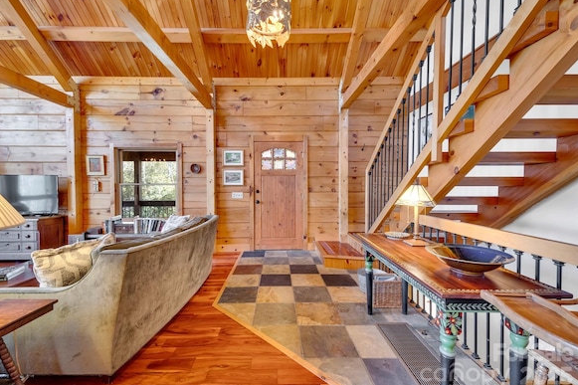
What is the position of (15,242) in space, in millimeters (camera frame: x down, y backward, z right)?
(745, -3580, -4117)

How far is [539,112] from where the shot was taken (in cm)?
247

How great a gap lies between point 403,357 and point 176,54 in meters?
3.48

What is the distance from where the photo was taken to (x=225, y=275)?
10.9ft

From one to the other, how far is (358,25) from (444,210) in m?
2.58

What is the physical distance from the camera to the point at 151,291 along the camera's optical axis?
1.77m

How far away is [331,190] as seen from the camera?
4542mm

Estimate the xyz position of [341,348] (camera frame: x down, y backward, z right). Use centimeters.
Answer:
(115, -188, 38)

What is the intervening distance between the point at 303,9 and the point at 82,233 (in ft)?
16.5

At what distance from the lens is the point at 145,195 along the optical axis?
4.98 m

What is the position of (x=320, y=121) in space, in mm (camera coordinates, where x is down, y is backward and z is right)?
(-1255, -4460, 550)

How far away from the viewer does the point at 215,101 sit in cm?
434

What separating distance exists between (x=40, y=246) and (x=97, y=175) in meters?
1.35

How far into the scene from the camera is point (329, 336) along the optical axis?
2018 millimetres

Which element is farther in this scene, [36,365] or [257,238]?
[257,238]

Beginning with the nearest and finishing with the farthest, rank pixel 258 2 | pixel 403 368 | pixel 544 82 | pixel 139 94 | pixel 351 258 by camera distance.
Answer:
1. pixel 544 82
2. pixel 403 368
3. pixel 258 2
4. pixel 351 258
5. pixel 139 94

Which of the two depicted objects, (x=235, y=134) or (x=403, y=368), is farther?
(x=235, y=134)

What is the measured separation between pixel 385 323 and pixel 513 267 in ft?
5.65

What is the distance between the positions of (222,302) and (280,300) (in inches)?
23.3

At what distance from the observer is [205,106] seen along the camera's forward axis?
4090 millimetres

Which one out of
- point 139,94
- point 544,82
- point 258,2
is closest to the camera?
point 544,82

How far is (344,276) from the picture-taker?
3.32 meters

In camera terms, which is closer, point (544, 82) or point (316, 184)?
point (544, 82)
